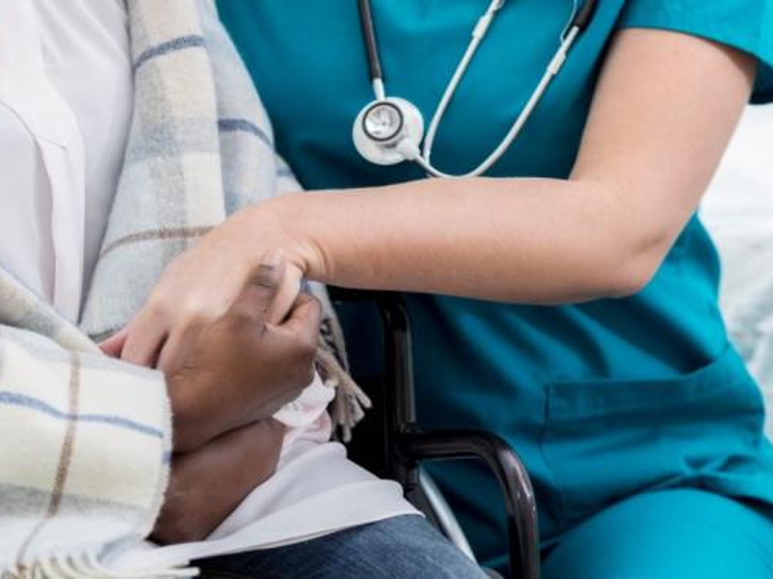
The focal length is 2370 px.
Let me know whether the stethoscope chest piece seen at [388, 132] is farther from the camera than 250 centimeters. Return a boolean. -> False
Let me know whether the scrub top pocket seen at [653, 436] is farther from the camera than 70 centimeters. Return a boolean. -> True
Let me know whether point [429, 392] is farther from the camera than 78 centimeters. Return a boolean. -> True
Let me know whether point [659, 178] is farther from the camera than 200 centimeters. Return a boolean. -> False
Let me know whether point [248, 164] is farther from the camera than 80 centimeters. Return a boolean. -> True
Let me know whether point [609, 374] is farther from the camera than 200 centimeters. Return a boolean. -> False
